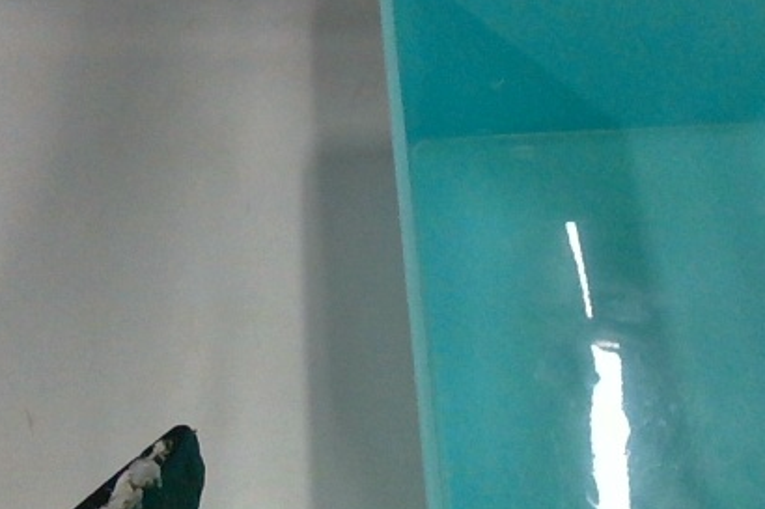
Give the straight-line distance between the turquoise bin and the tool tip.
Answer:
0.262 metres
